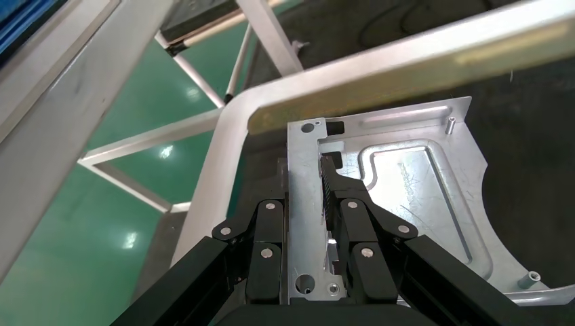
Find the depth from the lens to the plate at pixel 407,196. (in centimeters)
18.2

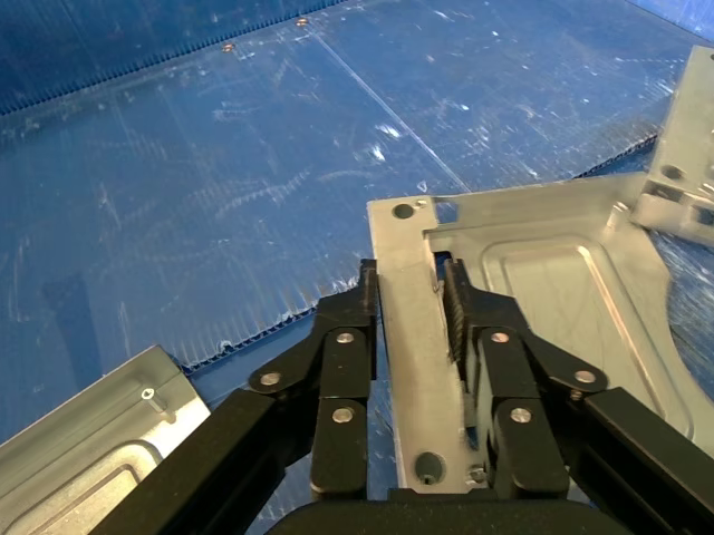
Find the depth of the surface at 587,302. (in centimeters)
18.3

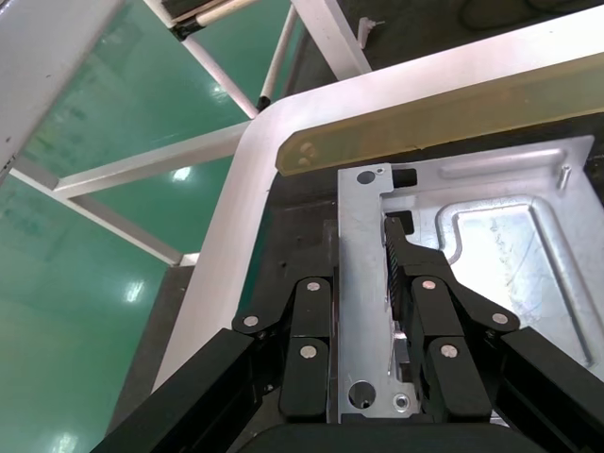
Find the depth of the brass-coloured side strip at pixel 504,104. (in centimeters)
22.6

